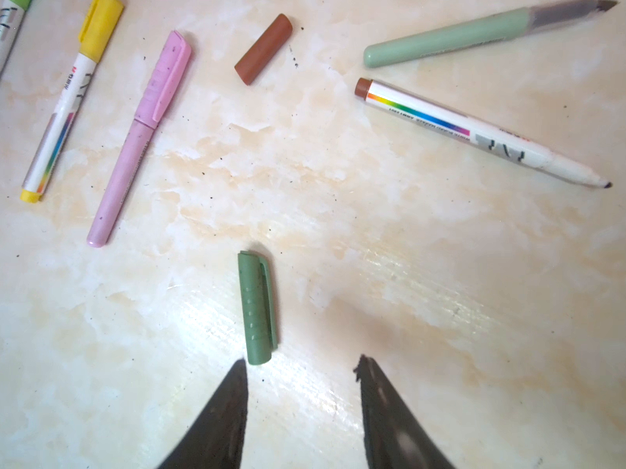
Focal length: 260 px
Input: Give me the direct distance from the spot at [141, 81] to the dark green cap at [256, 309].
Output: 162 millimetres
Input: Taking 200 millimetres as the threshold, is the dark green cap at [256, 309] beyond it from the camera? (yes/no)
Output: no
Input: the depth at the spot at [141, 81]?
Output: 169 millimetres
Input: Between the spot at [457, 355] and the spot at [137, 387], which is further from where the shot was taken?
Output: the spot at [137, 387]
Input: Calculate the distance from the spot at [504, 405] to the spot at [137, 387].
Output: 208 millimetres
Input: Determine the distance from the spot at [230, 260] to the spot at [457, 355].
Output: 134 millimetres
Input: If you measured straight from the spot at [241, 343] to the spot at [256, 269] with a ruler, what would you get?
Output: 45 millimetres
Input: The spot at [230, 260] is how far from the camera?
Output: 159 millimetres
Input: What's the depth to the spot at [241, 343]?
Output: 157 millimetres
